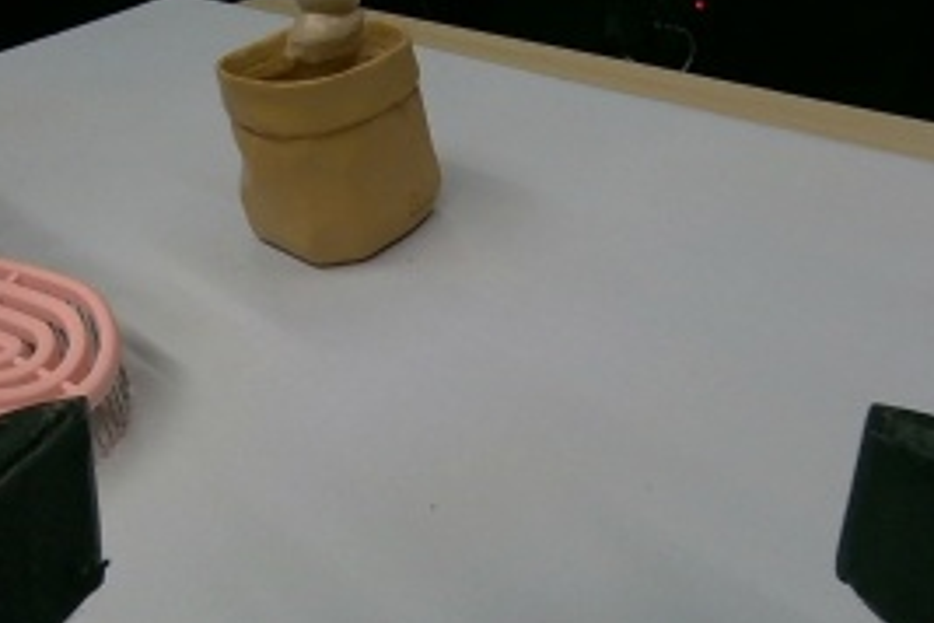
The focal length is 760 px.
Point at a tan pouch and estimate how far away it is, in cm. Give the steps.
Position in the image: (344, 176)
Edges: (241, 162), (423, 125)
Size in the image = sqrt((423 - 241)**2 + (162 - 125)**2) = 186 px
Real size ~ 7.3 cm
Distance from the camera = focal length * real size / size in the image = 760 * 7.3 / 186 = 29.8 cm
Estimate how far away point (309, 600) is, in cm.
19.7
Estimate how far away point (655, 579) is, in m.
0.193
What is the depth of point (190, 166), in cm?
39.7
